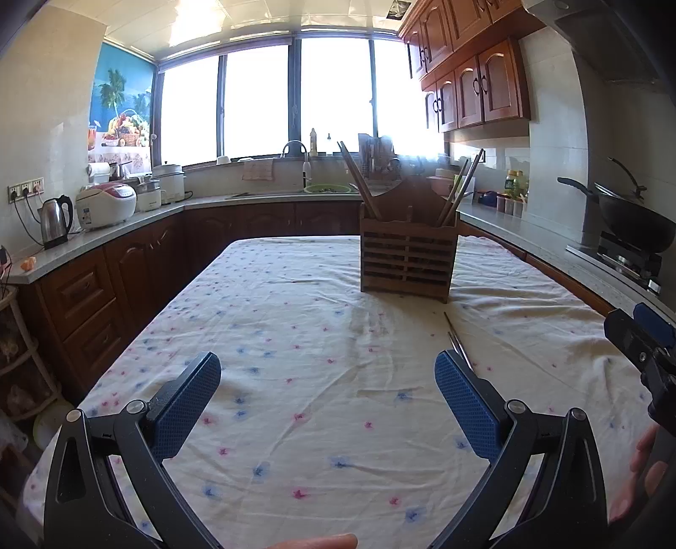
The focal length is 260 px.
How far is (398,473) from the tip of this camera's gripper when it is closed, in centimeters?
11.2

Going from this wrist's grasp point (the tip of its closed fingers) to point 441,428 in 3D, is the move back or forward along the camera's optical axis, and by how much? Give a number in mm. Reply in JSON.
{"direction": "forward", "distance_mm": 39}

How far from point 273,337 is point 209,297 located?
161mm

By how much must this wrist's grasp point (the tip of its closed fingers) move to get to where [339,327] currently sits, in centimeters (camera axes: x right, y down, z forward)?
(1.8, 2.5, 18.2)

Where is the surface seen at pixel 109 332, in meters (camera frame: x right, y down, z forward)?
(-0.866, 0.219, 0.763)

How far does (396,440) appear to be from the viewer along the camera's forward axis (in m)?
0.164

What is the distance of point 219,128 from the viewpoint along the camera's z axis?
71.88 inches

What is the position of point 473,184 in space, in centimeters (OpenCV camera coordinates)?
(81.9, -51.3, 121.2)

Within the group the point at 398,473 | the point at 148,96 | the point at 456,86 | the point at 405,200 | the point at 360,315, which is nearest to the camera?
the point at 398,473

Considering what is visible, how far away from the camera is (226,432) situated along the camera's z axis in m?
0.169

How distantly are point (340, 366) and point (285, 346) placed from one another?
0.067 m

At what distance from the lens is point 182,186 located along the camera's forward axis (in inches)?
65.67

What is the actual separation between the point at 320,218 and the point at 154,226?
2.959 ft

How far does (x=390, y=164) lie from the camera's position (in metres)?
1.614

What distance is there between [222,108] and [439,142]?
1.868 meters

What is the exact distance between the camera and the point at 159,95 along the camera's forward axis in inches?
63.18

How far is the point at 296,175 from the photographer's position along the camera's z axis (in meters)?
1.816

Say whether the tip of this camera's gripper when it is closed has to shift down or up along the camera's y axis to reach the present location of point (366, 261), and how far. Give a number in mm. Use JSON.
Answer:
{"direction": "up", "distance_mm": 59}

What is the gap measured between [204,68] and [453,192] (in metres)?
2.488

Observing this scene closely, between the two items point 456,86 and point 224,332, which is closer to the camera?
point 224,332

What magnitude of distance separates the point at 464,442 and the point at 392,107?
2.296 m

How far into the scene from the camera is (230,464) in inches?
5.58

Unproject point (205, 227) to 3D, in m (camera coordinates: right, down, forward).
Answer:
(-0.718, -0.299, 1.438)

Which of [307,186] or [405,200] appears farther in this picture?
[307,186]

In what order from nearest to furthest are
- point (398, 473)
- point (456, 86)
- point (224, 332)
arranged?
1. point (398, 473)
2. point (224, 332)
3. point (456, 86)

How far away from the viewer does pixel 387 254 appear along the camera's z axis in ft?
1.229

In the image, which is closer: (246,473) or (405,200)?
(246,473)
